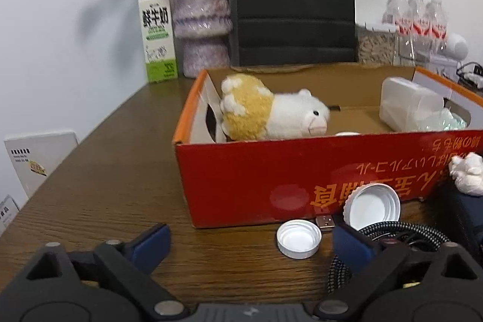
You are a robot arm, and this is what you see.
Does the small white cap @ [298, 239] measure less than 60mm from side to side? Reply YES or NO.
YES
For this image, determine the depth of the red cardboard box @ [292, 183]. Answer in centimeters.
The depth is 18.6cm.
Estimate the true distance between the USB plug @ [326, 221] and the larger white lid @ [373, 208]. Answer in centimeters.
Approximately 3.7cm.
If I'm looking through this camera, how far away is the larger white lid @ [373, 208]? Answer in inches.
It's 7.2in away.
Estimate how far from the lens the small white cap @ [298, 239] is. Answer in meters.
Somewhere near 0.183m.
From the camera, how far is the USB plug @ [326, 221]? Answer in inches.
Close to 7.9in.
